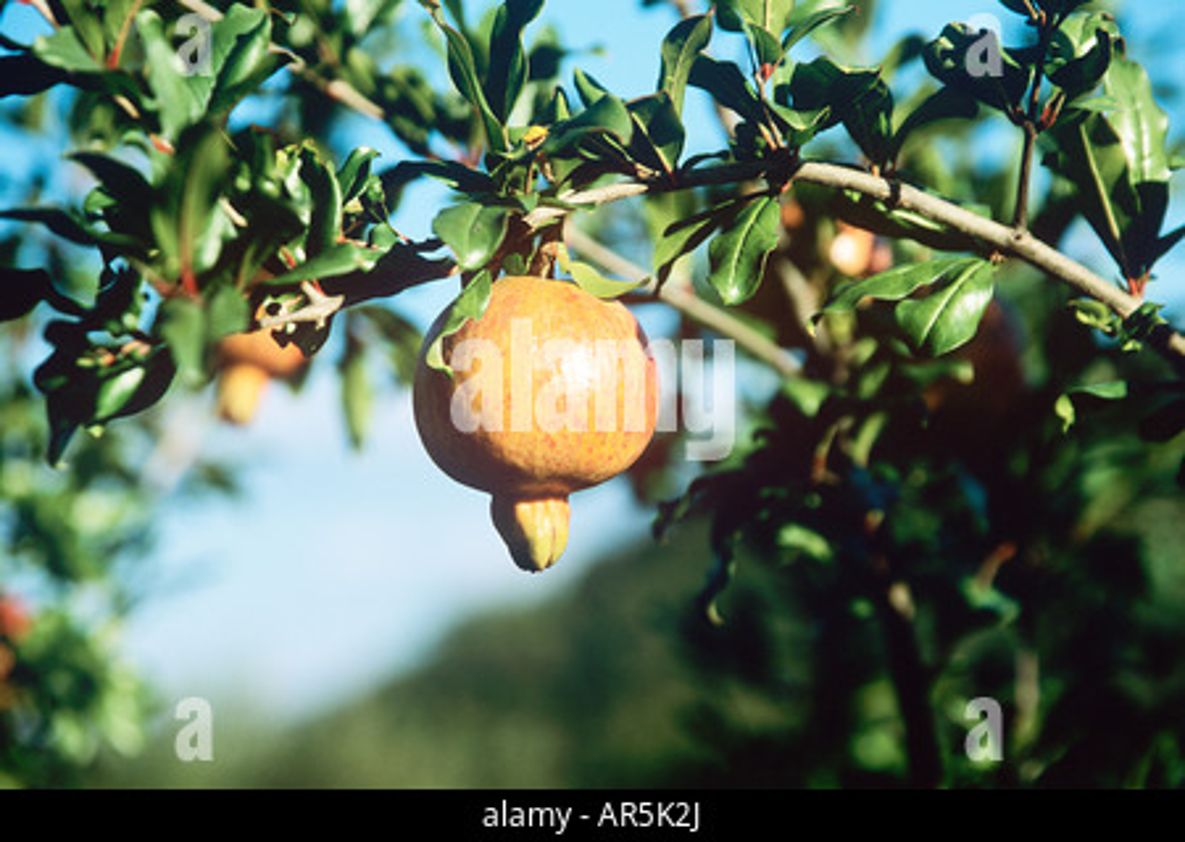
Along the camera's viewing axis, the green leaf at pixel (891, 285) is 0.440 metres out.
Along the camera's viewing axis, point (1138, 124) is 0.473 metres out.
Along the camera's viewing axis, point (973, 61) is 0.420 metres out.
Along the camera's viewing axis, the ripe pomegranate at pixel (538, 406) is 0.404 metres out.
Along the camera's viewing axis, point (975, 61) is 0.421 metres out.
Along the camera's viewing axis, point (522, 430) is 0.404 metres out.
